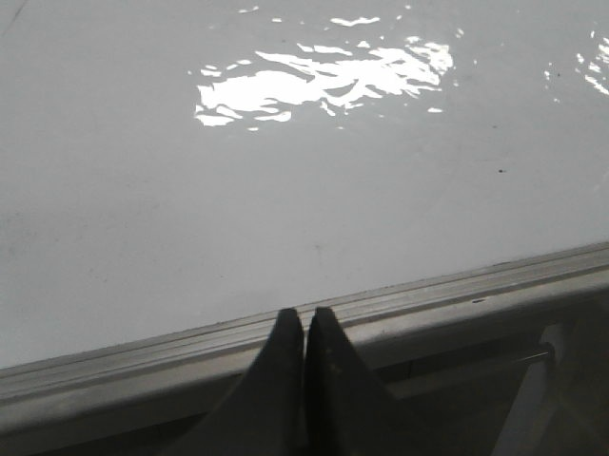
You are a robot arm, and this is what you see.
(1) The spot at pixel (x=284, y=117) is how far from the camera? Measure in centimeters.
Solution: 19.0 cm.
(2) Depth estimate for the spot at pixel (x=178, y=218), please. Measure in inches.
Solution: 6.8 in.
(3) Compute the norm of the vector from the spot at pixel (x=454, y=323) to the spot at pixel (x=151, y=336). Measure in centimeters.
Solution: 11.0 cm.
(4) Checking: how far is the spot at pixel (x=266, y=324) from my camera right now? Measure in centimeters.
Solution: 16.7 cm.
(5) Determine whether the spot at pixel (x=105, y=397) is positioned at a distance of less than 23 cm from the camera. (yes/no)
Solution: Yes.
